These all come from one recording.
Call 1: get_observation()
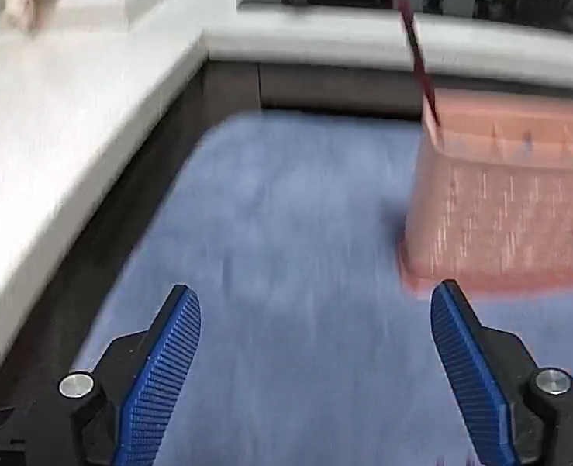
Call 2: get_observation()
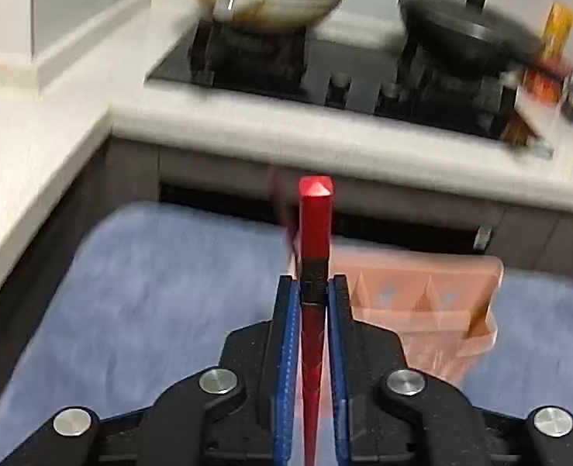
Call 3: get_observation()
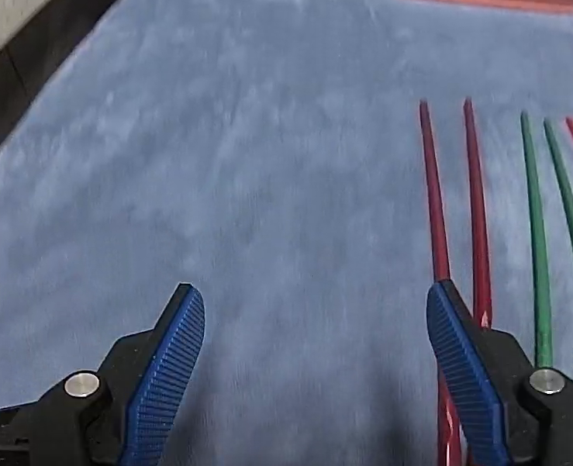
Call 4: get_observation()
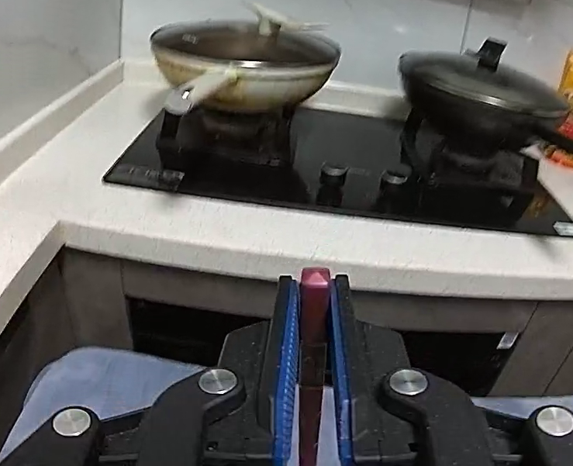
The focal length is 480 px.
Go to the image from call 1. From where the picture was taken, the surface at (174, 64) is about 571 mm away.
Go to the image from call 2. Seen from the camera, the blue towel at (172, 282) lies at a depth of 510 mm.
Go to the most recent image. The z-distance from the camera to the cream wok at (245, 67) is 636 mm.
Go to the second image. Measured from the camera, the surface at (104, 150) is 717 mm away.
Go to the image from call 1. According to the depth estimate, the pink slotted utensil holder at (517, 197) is 296 mm from the camera.
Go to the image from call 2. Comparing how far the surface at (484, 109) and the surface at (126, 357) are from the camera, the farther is the surface at (484, 109).
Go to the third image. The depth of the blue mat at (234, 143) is 250 mm.
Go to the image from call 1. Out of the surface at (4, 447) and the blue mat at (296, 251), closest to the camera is the surface at (4, 447).
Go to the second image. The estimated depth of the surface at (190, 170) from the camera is 742 mm.
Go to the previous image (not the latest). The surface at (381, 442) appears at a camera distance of 161 mm.
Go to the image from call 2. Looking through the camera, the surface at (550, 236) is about 799 mm away.
